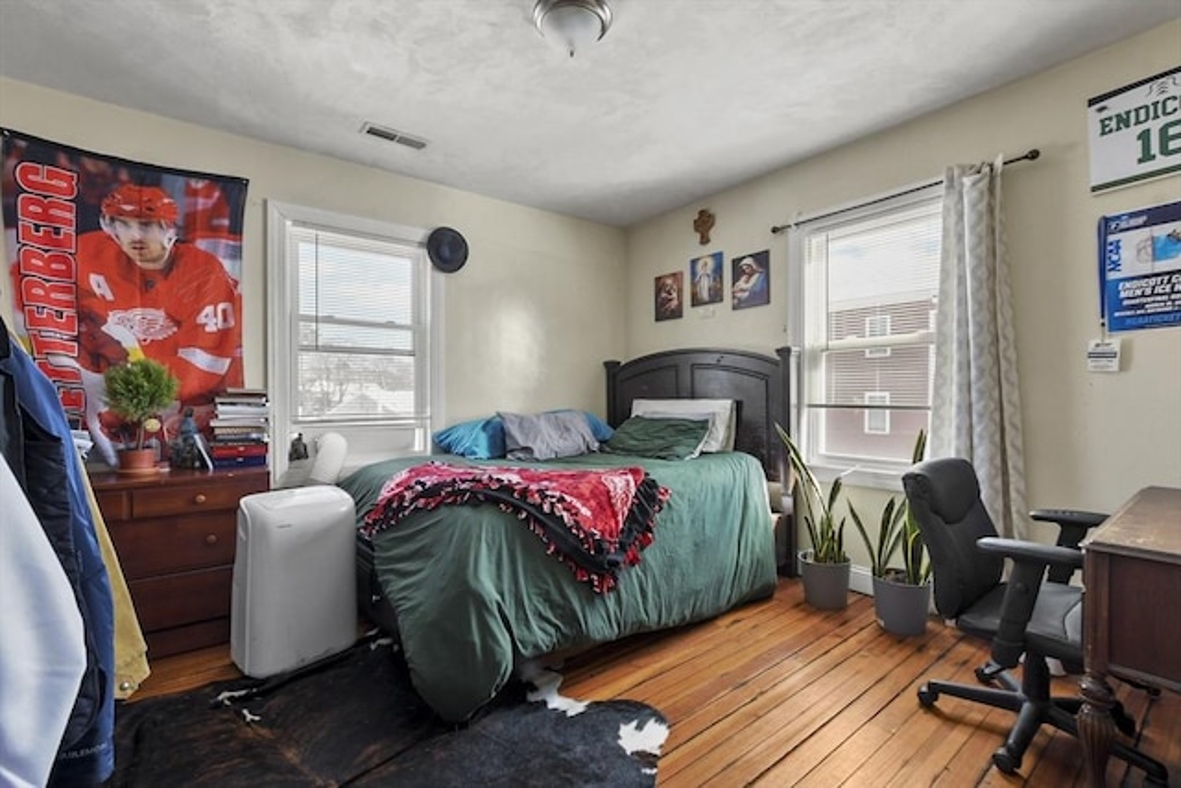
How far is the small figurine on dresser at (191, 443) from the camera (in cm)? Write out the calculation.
Endpoints: (189, 408), (206, 470)
Physical size ≈ 31.0 cm
Apparent size = √((206 - 189)² + (470 - 408)²) = 64 px
Focal length ≈ 550 px
Distance from the camera = focal length · physical size / apparent size = 550 · 31.0 / 64 = 266.4 cm
